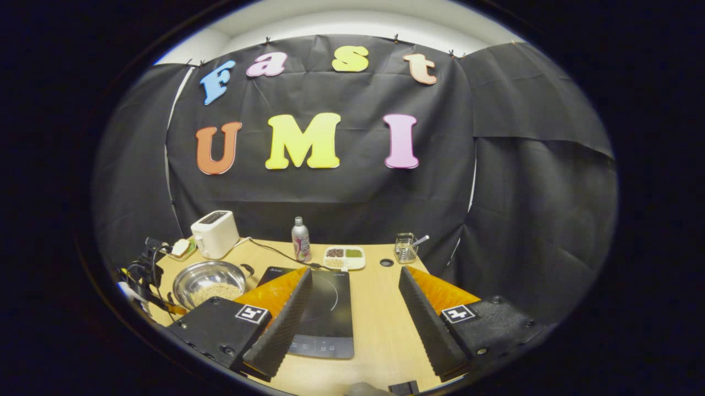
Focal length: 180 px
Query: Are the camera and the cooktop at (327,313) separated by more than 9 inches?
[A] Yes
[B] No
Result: [A]
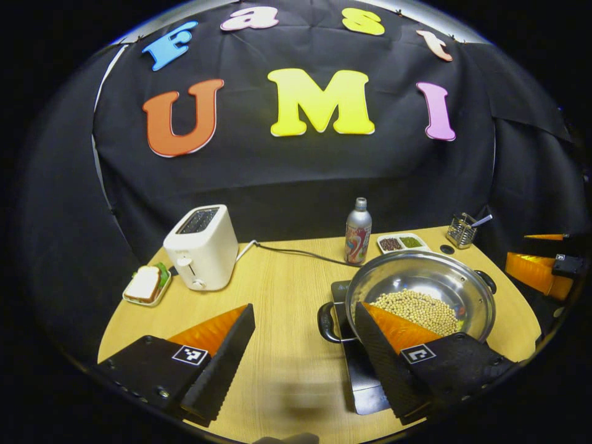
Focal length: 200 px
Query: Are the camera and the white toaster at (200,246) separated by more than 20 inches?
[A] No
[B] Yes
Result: [A]
